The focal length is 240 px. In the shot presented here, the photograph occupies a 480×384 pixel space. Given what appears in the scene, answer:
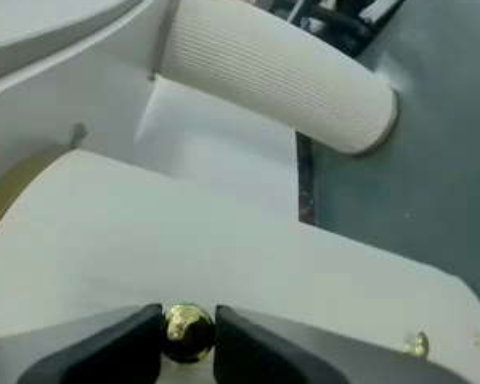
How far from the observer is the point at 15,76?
110 millimetres

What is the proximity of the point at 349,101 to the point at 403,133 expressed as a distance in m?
0.193

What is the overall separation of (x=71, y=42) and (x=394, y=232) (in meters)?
0.760

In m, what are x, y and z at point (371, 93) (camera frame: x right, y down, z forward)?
(0.395, -0.282, 0.670)

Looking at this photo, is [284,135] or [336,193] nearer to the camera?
[336,193]

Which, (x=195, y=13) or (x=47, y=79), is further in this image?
(x=195, y=13)

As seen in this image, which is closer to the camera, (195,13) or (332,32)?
(195,13)

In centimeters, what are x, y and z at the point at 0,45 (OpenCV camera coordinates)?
(-14.1, -9.2, 8.9)

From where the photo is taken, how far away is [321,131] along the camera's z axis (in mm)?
722

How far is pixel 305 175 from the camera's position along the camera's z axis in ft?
3.343

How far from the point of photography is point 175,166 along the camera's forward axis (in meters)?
0.778

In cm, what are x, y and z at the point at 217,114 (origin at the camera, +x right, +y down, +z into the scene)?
(-8.4, -30.7, 93.9)

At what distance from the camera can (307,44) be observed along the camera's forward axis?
1.971ft

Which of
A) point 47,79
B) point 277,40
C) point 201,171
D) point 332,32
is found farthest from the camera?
point 332,32

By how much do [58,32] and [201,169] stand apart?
671mm

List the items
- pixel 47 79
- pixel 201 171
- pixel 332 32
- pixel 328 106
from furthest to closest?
pixel 332 32
pixel 201 171
pixel 328 106
pixel 47 79

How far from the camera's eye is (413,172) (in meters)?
0.607

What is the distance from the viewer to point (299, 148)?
3.500 feet

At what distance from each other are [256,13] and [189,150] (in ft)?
1.546

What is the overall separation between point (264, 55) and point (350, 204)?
0.540 meters

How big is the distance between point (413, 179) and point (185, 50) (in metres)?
0.667

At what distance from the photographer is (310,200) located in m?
0.972

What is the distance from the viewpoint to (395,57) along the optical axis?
747mm
